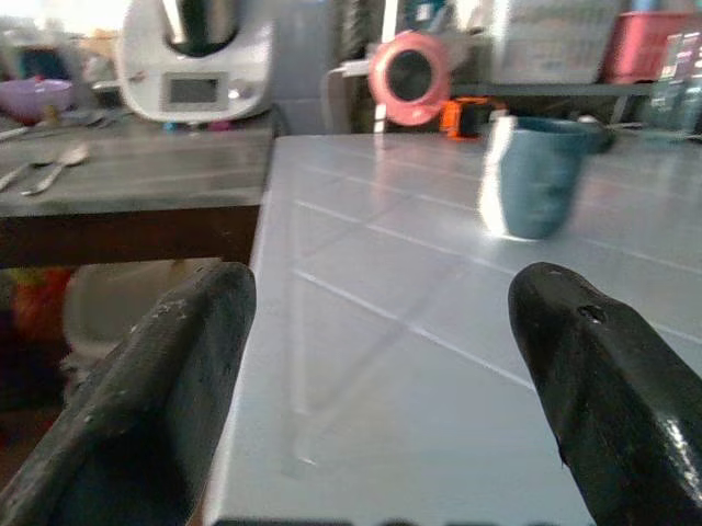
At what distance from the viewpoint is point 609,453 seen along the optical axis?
6.6cm

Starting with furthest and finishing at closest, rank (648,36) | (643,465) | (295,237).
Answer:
(648,36) > (295,237) > (643,465)

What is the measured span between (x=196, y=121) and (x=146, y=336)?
0.839m

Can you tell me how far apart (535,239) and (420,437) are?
0.790ft

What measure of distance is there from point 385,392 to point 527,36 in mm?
786

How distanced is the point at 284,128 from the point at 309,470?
104.7cm

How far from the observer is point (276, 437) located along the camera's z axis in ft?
0.606

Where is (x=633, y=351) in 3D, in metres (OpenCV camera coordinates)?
(0.042, 0.014, 0.067)

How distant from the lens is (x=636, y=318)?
7.3 cm

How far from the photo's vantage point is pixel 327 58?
1064 millimetres

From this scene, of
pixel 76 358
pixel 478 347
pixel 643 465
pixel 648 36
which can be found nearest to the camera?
pixel 643 465

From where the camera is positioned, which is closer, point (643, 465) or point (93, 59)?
point (643, 465)

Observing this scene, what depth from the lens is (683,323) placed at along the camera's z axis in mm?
267

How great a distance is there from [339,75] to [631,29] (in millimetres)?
542

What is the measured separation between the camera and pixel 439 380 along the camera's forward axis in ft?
0.715

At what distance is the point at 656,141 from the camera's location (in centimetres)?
78.3

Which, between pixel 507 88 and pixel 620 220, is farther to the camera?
pixel 507 88

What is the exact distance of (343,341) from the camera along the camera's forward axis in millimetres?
248

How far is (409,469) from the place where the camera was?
0.169 metres

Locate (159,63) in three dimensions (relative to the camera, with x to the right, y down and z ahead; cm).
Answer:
(-36.7, -37.4, 83.4)

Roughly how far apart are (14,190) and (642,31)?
1015 millimetres

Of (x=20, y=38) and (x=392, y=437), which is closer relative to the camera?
(x=392, y=437)

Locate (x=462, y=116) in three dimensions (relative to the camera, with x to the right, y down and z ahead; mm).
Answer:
(178, -240, 738)
